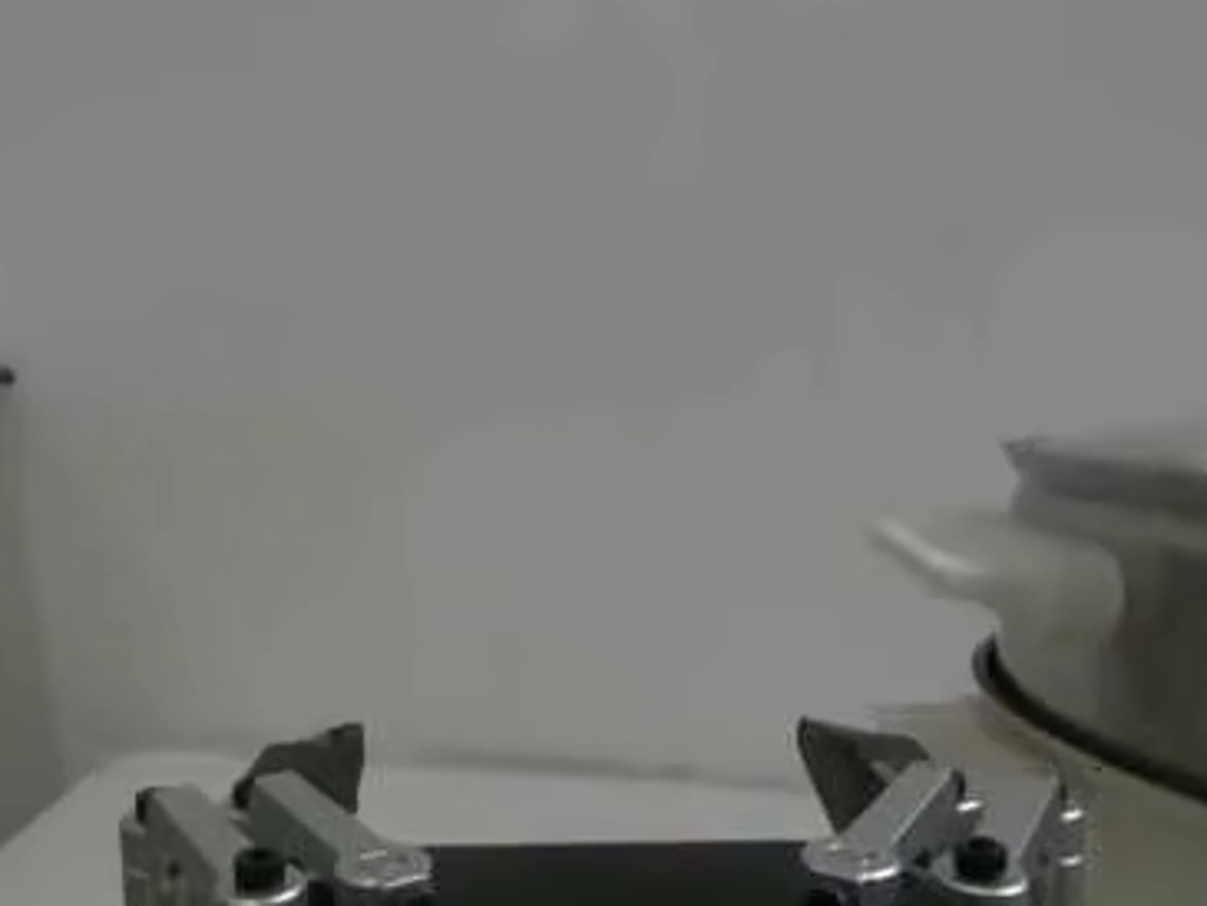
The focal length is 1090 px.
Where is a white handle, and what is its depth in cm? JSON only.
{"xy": [1043, 580], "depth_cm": 27.1}
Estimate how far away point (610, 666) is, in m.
0.643
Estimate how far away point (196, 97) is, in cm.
62.5
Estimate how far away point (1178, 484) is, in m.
0.244
